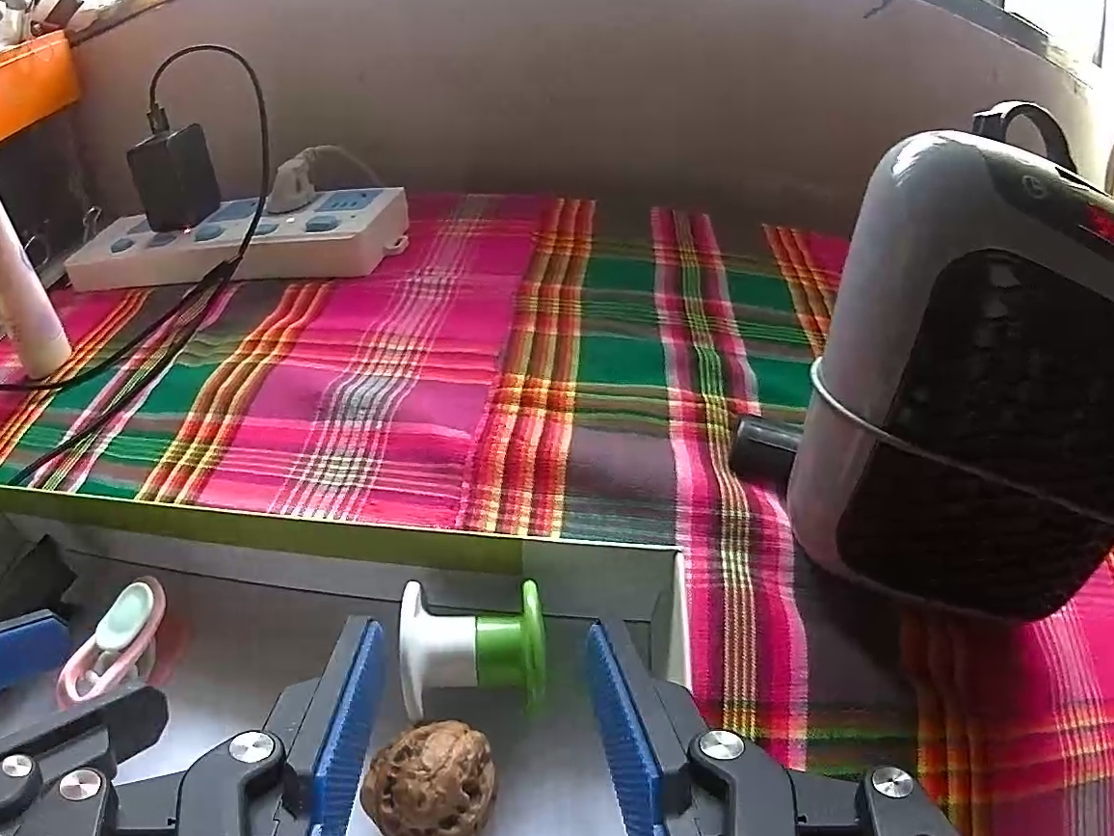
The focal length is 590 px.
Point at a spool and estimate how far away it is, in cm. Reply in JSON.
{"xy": [491, 653], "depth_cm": 12.7}
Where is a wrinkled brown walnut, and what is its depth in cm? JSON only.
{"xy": [427, 792], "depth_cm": 10.7}
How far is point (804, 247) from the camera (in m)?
0.314
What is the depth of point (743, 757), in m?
0.074
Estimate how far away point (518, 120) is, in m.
0.370
